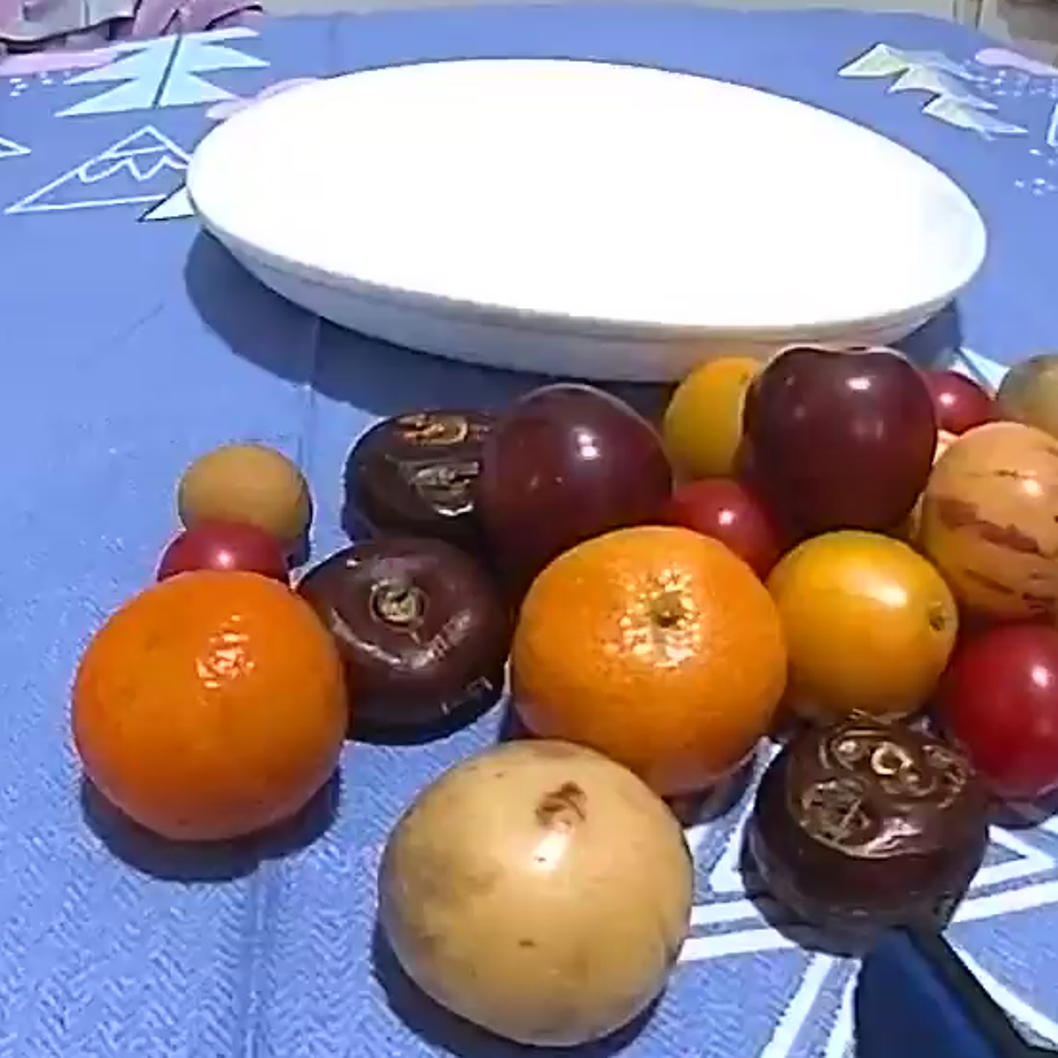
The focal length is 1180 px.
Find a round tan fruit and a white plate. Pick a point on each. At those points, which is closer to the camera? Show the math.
Round tan fruit: at (539, 878), depth: about 15.4 cm
White plate: at (593, 221), depth: about 38.8 cm
Depths: 15.4 < 38.8
Answer: round tan fruit
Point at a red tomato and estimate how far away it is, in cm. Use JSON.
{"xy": [1018, 704], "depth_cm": 18.9}
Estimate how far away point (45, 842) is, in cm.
20.0
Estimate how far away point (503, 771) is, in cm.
16.6
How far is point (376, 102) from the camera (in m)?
0.431
